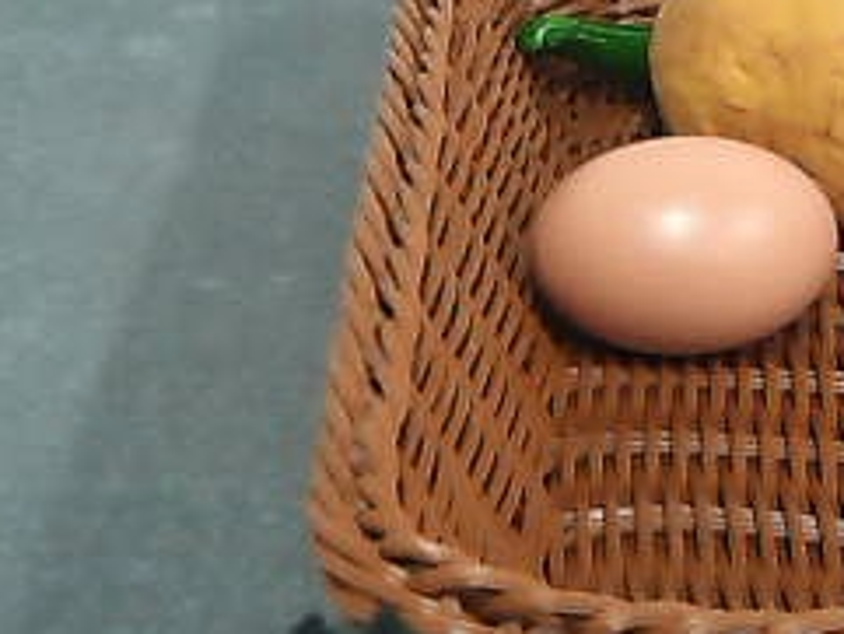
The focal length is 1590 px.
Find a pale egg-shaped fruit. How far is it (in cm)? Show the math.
Location: (681, 243)
Edge pixels: (530, 245), (835, 245)
Size in pixels = 835 - 530 = 305 px
Actual size ≈ 5.8 cm
Distance from the camera = focal length * actual size / size in pixels = 1590 * 5.8 / 305 = 30.2 cm
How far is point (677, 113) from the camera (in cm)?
35.0
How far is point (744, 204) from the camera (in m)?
0.30
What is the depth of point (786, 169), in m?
0.31
